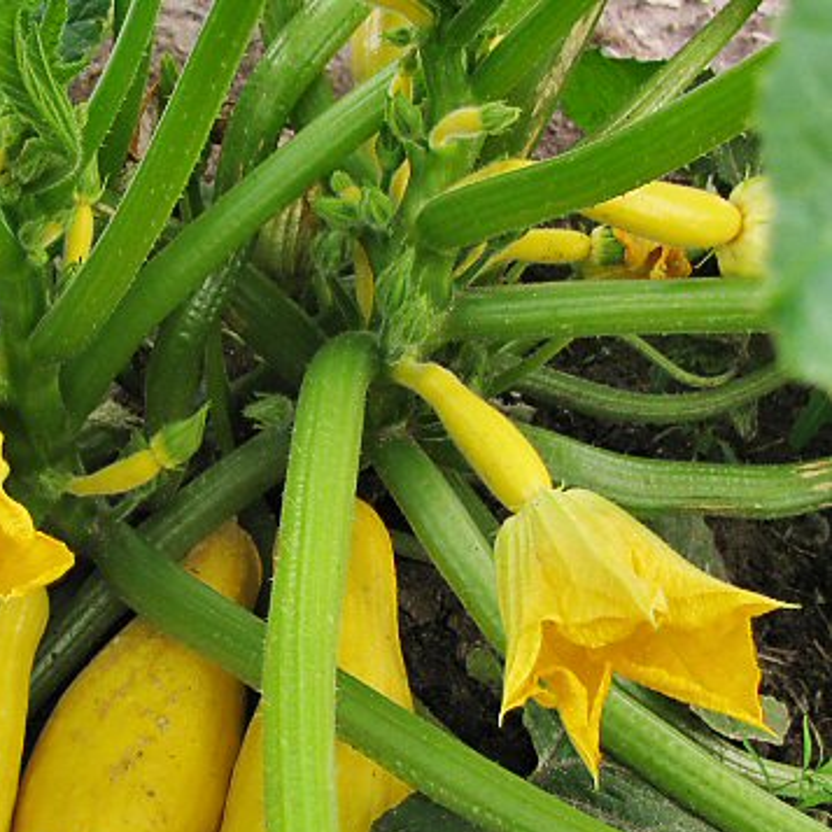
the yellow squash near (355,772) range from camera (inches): 50
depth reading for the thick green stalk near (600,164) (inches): 43
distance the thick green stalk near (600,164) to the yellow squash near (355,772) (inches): 13
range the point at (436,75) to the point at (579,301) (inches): 5
